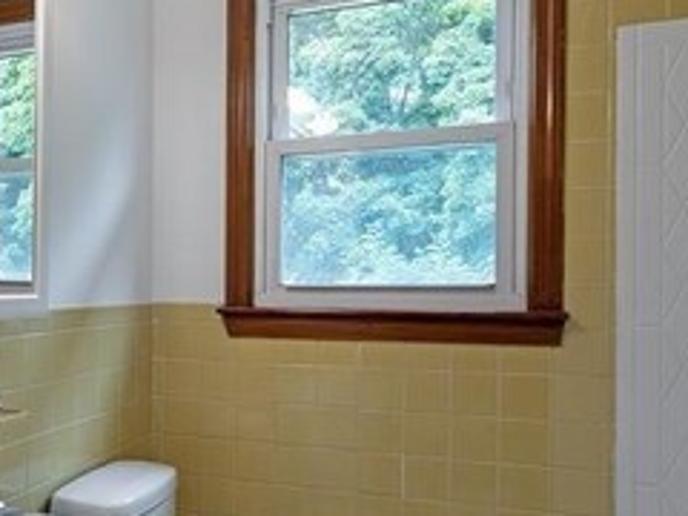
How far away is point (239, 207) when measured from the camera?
218 centimetres

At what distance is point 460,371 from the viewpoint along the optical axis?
2.08m

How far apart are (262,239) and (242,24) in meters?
0.63

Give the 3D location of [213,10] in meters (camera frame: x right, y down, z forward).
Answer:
(-0.40, -0.74, 2.23)

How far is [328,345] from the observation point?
84.2 inches

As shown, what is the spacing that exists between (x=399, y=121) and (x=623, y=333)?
0.78m

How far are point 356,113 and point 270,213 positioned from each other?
373 millimetres

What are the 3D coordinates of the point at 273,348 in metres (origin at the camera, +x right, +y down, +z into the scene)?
(-0.22, 0.26, 2.17)

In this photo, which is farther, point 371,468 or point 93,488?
point 371,468

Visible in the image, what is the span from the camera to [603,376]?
203cm

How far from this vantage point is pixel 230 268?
2.19m

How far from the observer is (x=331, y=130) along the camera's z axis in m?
2.23

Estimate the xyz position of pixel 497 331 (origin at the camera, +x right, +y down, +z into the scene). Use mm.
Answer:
(361, 189, 2061)

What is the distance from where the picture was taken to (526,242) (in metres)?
2.09

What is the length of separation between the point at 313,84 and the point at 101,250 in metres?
0.82

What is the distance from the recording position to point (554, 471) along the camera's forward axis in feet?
6.69

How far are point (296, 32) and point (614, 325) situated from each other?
1172 millimetres

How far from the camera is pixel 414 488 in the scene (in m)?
2.09

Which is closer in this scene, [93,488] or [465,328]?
[93,488]

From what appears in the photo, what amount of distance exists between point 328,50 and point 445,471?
123 centimetres
